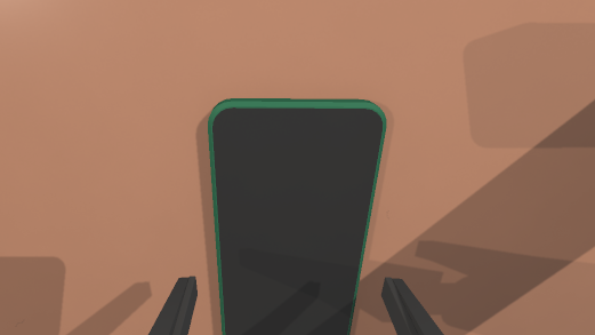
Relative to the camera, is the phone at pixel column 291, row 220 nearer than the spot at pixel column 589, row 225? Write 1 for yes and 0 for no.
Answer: 1
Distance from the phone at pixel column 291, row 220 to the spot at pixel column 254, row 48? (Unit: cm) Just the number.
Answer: 7.0
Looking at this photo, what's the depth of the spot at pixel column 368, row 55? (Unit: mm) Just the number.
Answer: 126
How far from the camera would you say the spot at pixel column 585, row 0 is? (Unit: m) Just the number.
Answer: 0.127
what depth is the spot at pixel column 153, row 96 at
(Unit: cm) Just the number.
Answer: 12.2
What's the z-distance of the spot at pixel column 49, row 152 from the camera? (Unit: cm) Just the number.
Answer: 12.6
